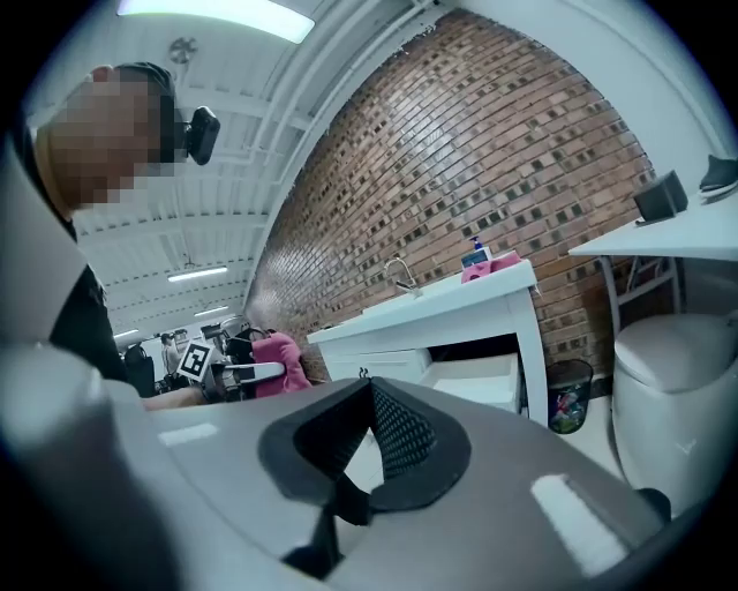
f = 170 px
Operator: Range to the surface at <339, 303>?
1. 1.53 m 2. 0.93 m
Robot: 1
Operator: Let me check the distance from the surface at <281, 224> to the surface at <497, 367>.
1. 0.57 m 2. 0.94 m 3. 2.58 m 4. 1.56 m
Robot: 3
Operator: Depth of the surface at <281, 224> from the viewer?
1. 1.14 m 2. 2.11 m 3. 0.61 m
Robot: 2
